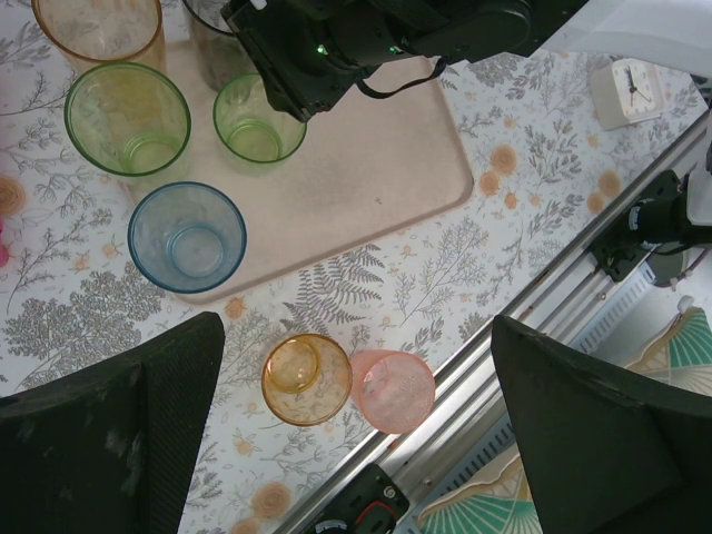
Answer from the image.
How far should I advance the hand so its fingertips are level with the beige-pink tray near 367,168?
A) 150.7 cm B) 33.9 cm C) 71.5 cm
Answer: B) 33.9 cm
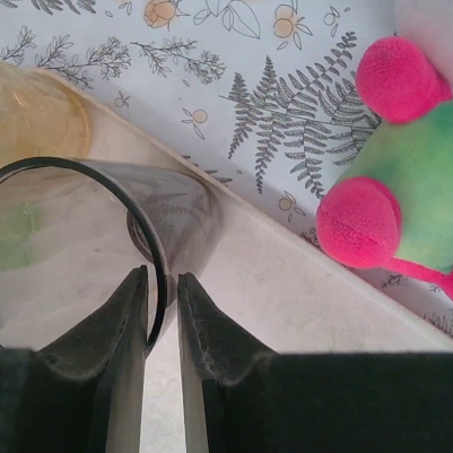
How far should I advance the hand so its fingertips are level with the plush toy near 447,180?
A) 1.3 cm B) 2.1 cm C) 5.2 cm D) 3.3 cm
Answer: C) 5.2 cm
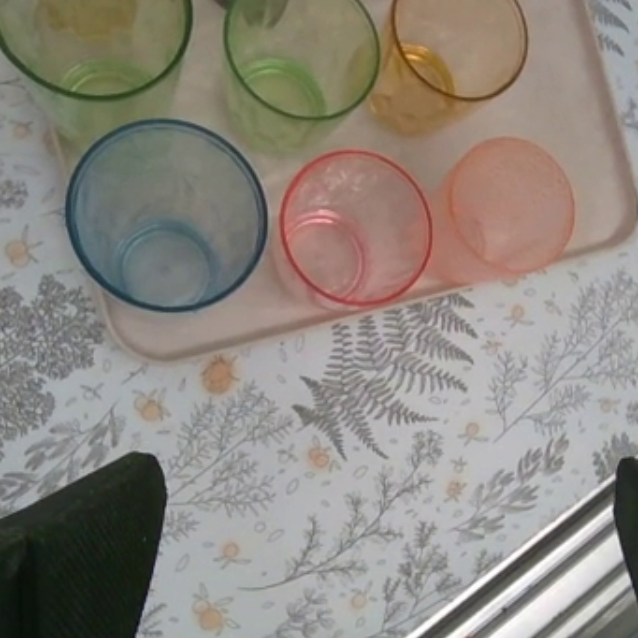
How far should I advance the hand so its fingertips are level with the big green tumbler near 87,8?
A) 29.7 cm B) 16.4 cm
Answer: A) 29.7 cm
